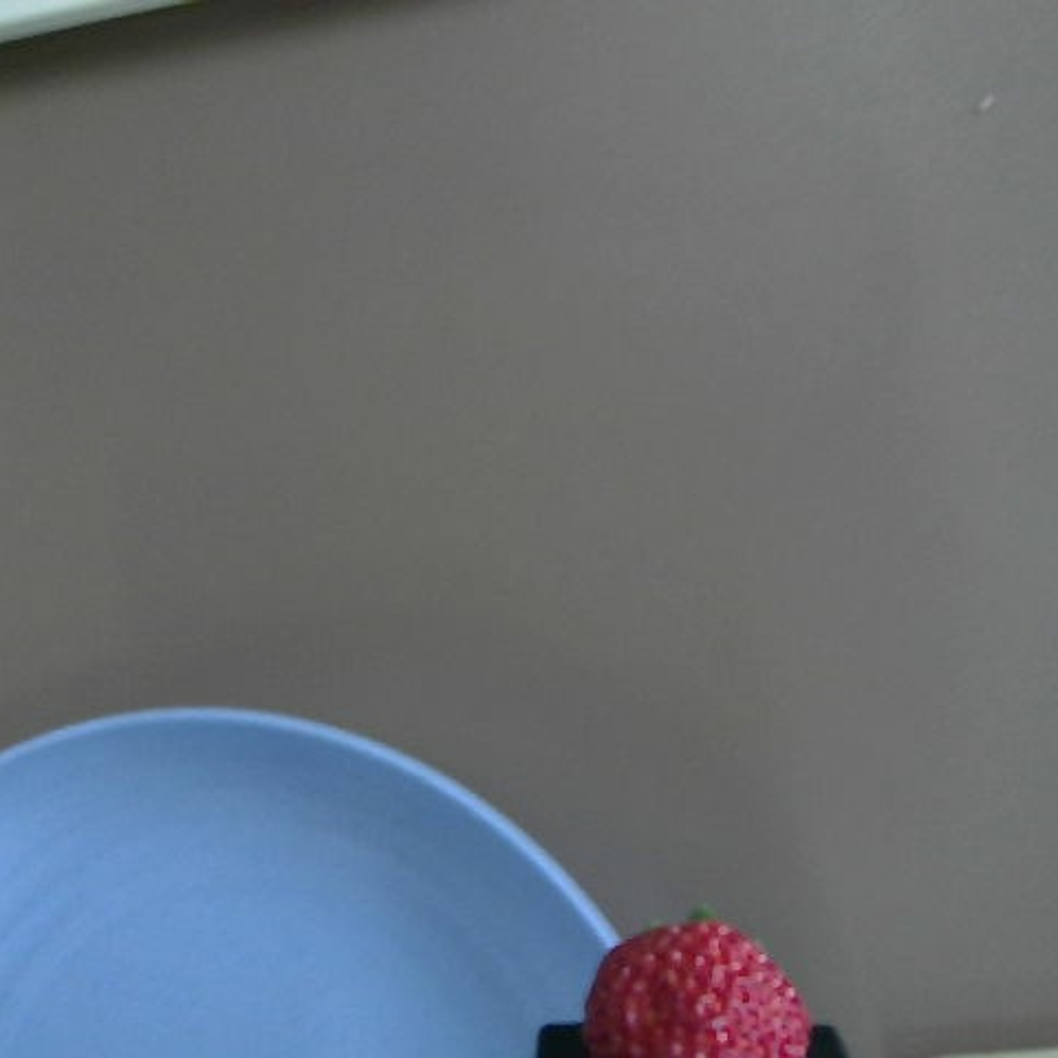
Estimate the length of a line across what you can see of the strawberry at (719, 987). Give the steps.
Real span: about 2.6 cm
Edges: (591, 987), (794, 987)
Span in pixels = 794 - 591 = 203 px
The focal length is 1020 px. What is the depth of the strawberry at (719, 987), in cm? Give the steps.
Distance = focal length * real span / span in pixels = 1020 * 2.6 / 203 = 13.1 cm
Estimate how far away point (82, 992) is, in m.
0.249
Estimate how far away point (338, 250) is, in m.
0.259
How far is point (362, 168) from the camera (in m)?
0.260
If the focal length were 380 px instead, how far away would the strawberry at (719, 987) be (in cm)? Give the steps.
Distance = focal length * real span / span in pixels = 380 * 2.6 / 203 = 4.9 cm
